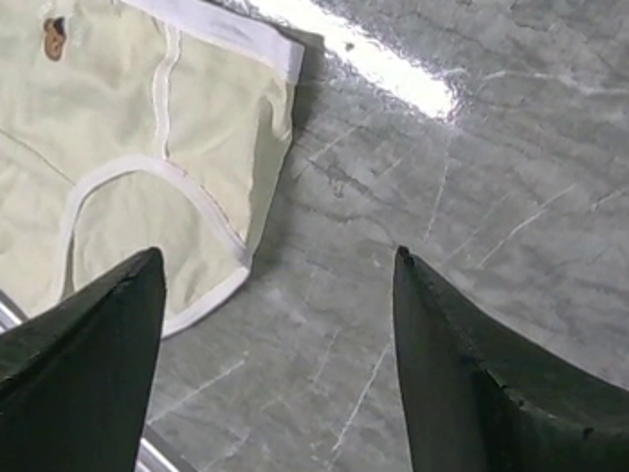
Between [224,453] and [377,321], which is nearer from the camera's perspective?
[377,321]

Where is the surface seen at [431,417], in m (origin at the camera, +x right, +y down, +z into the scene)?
(0.017, 0.026, 0.105)

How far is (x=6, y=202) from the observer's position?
40.7cm

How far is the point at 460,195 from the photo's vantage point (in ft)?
0.883

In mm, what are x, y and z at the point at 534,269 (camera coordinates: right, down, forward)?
(81, 12, 264)

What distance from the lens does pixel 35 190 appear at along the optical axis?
38.9 cm

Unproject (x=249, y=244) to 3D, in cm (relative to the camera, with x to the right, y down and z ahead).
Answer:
(-2.8, 0.3, 30.6)

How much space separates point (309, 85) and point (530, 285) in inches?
4.58

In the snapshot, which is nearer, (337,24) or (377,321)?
(337,24)

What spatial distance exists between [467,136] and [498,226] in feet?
0.117

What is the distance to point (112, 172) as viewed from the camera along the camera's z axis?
35.5cm

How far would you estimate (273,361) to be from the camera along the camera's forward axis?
34.4 centimetres

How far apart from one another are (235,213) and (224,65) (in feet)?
0.208

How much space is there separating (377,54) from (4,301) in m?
0.305

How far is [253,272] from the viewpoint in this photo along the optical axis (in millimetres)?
333

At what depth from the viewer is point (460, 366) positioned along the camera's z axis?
88 mm

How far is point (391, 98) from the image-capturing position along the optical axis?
27.0 cm

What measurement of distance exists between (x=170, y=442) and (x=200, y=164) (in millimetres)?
173

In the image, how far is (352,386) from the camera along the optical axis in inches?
12.76

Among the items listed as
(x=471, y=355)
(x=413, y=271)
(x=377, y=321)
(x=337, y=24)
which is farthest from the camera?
(x=377, y=321)

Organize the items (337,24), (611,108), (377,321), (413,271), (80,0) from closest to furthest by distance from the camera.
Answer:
(413,271)
(611,108)
(337,24)
(377,321)
(80,0)

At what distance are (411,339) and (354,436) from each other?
22.4 centimetres

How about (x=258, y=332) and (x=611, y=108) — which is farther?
(x=258, y=332)
